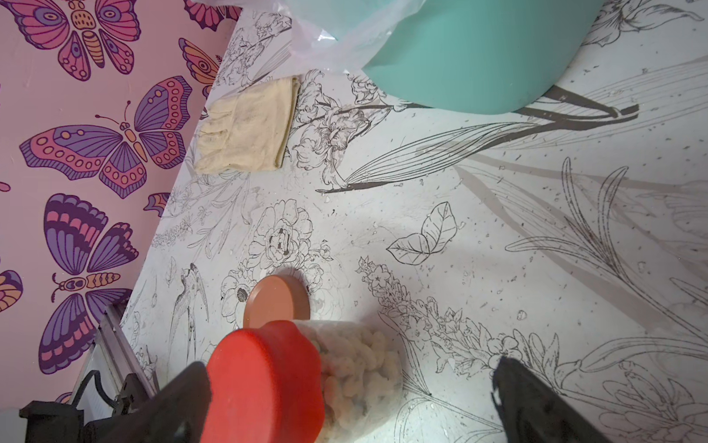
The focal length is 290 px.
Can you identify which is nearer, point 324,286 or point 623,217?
point 623,217

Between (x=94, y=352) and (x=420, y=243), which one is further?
(x=94, y=352)

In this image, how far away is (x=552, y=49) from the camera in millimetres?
185

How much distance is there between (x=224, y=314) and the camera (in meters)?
0.386

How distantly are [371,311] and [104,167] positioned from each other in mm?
599

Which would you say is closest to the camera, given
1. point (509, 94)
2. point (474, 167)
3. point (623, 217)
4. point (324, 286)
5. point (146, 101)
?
point (623, 217)

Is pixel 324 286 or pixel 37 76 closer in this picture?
pixel 324 286

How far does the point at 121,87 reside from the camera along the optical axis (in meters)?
0.546

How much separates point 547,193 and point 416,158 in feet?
0.356

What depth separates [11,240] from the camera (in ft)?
1.600

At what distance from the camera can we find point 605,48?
207mm

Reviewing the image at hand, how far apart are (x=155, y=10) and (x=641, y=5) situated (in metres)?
0.729

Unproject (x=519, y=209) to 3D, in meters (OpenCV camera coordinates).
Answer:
(0.120, -0.008, 0.215)

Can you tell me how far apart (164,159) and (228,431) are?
634 mm

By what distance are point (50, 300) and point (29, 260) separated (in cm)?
8.1

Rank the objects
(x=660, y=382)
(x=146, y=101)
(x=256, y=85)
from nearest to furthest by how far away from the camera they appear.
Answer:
(x=660, y=382), (x=256, y=85), (x=146, y=101)

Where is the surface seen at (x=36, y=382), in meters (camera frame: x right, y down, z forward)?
(-0.603, 0.284, 0.560)

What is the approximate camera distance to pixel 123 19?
1.726 feet

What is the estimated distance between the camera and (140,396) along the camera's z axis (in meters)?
0.439

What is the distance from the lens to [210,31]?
637 mm

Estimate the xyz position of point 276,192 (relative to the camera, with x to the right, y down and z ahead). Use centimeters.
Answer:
(-10.2, -3.6, 38.4)

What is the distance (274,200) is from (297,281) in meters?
0.114

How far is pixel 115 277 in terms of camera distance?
2.014ft
